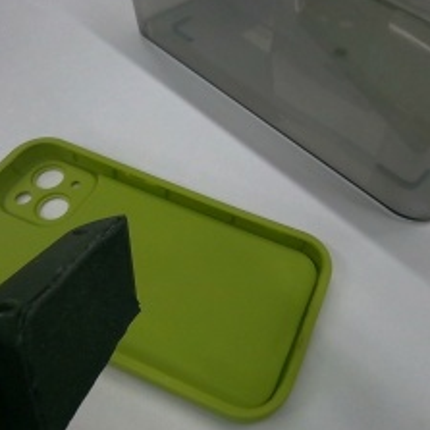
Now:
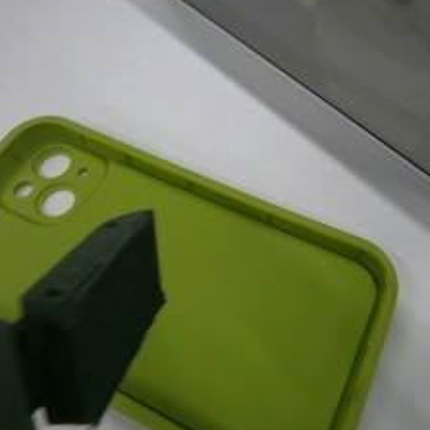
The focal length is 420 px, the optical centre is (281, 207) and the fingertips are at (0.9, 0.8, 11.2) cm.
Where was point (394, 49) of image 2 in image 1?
[334, 89]
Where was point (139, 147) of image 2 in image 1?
[124, 162]
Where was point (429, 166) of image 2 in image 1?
[359, 181]
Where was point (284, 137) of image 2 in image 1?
[244, 158]
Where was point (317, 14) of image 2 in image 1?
[273, 60]
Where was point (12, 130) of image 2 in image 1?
[14, 149]
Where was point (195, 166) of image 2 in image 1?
[171, 179]
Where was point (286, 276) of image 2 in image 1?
[245, 265]
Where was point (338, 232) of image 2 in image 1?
[288, 228]
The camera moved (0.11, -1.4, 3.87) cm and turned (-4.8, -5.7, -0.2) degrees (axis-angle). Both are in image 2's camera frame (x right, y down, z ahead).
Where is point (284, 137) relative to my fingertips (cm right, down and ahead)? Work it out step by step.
In image 1: (244, 158)
Lens distortion: small
With the camera's turn undone = (244, 158) rotated by (4.8, 5.7, 0.2) degrees = (286, 122)
Disparity in y = 122 − 137 = -15 px
Pixels from centre = 122 − 207 = -85 px
Depth = (focal length × move down − pixels from centre × move ahead) ÷ disparity = (420 × (-1.4) − (-85) × 3.87) ÷ (-15) = (-588 − (-328.95)) ÷ (-15) = -259.05 ÷ (-15) = 17.3 cm
Right of the camera = (x − centre x) × depth ÷ focal length = (284 − 281) × 17.3 ÷ 420 = 0.1 cm
Down from the camera = (y − centre y) × depth ÷ focal length = (137 − 207) × 17.3 ÷ 420 = -2.9 cm
Offset = (right, down, depth) − fingertips = (0.1, -2.9, 17.3) − (0.9, 0.8, 11.2) = (-0.8, -3.7, 6.1) cm
Is that point where the fingertips would close? no
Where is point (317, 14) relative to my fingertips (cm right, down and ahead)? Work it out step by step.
In image 1: (273, 60)
Lens distortion: small
With the camera's turn undone = (273, 60) rotated by (4.8, 5.7, 0.2) degrees = (316, 19)
Disparity in y = 19 − 14 = 5 px, too small to triangulate
Depth by eye ≈ 15.0 cm
Right of the camera = (x − centre x) × depth ÷ focal length = (317 − 281) × 15.0 ÷ 420 = 1.3 cm
Down from the camera = (y − centre y) × depth ÷ focal length = (14 − 207) × 15.0 ÷ 420 = -6.9 cm
Offset = (right, down, depth) − fingertips = (1.3, -6.9, 15.0) − (0.9, 0.8, 11.2) = (0.4, -7.7, 3.8) cm
Is that point where the fingertips would close? no
